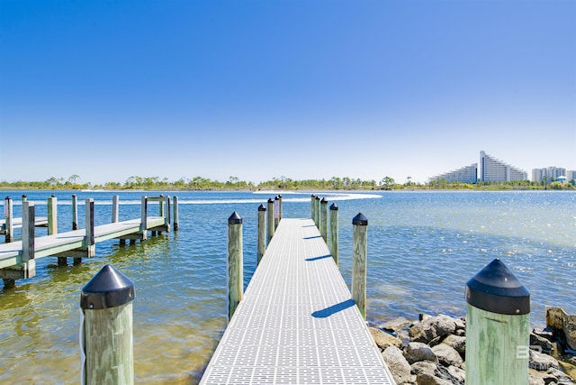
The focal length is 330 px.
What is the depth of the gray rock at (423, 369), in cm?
497.7
